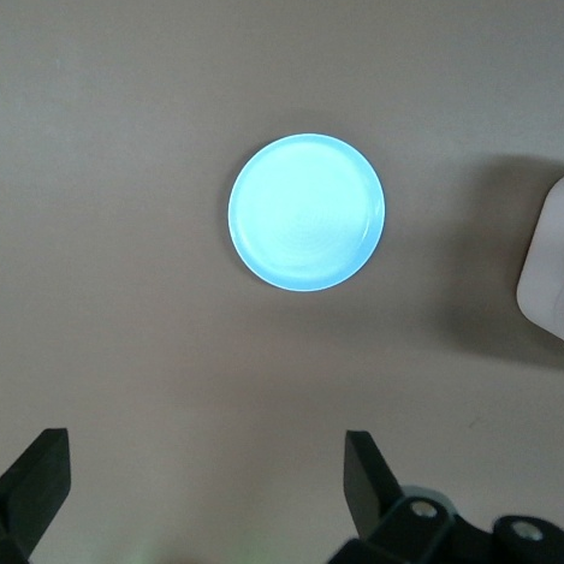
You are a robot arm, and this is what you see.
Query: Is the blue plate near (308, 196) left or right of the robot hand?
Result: right
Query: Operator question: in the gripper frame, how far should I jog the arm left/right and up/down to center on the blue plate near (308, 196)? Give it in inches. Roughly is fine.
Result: right: 4 in, then up: 5 in
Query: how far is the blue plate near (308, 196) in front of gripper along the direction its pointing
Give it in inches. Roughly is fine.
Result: around 16 in
